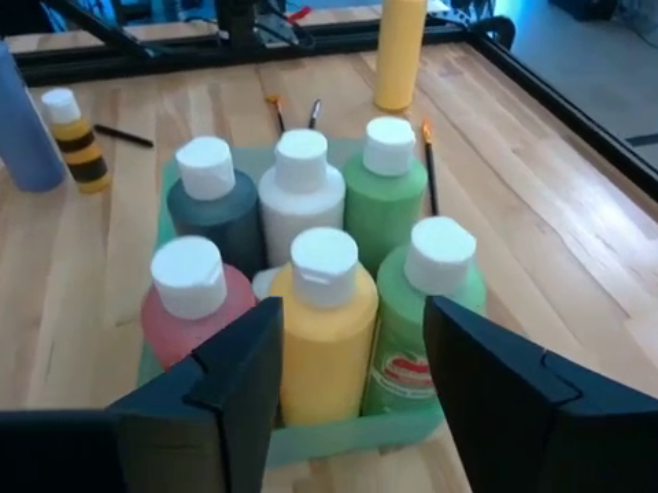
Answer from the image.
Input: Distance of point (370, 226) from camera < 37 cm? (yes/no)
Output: Yes
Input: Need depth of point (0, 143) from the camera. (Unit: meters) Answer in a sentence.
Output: The camera is separated from point (0, 143) by 0.404 m.
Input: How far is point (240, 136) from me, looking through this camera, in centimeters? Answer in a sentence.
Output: Seen from the camera, point (240, 136) lies at a depth of 52.5 cm.
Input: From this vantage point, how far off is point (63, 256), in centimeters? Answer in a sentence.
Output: In camera coordinates, point (63, 256) has a depth of 38.9 cm.
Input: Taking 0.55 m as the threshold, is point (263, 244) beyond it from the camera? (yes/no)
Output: No
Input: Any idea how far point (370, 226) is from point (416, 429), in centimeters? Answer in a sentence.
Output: Measured point to point, point (370, 226) and point (416, 429) are 11.9 cm apart.
